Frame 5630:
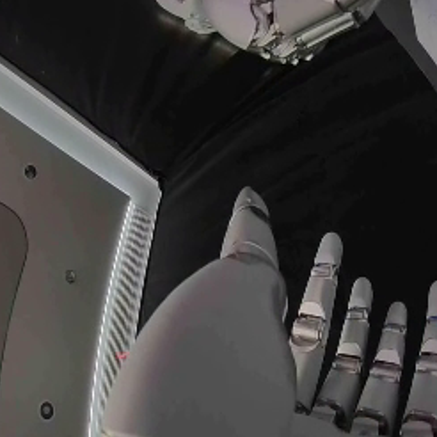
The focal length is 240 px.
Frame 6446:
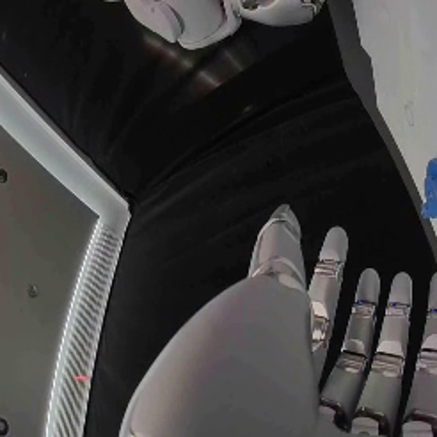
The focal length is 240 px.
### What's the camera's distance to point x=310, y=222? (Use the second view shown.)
~0.75 metres

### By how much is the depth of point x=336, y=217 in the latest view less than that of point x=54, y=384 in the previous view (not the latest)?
0.38 metres

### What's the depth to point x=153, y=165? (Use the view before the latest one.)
~1.77 metres

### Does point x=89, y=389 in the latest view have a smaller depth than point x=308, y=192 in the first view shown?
no

